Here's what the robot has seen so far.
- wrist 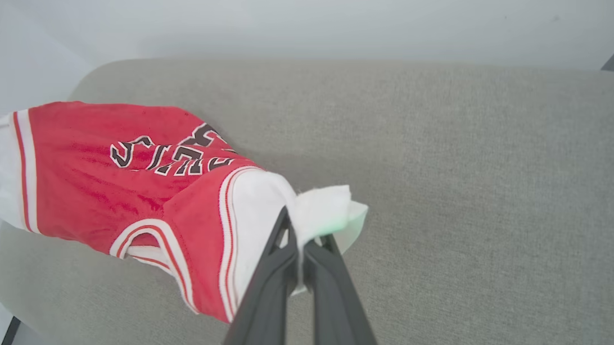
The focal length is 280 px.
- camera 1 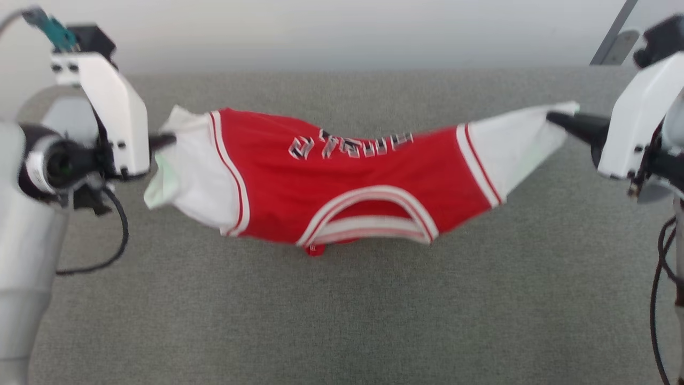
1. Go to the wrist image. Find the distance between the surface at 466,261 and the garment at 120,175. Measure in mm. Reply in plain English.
From the surface at 466,261 to the garment at 120,175 it is 343 mm.
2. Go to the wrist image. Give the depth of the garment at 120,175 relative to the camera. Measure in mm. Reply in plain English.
The estimated depth of the garment at 120,175 from the camera is 269 mm.
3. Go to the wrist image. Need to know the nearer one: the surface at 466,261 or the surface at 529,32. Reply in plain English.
Between the surface at 529,32 and the surface at 466,261, the nearer to the camera turns out to be the surface at 466,261.
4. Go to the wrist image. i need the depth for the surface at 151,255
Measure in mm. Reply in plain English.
The surface at 151,255 has a depth from the camera of 243 mm.
